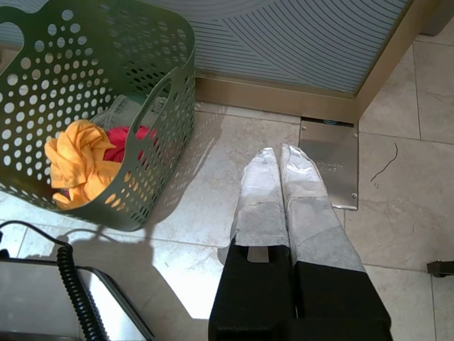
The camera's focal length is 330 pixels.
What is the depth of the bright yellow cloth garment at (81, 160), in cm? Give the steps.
Actual size: about 14.1 cm
Opposite edges: (50, 182), (109, 142)
Size in pixels = sqrt((109 - 50)^2 + (182 - 142)^2) = 71 px
Depth = focal length * actual size / size in pixels = 330 * 14.1 / 71 = 65.5 cm
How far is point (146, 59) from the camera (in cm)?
74.3
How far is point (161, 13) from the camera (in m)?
0.602
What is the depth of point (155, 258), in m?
0.741
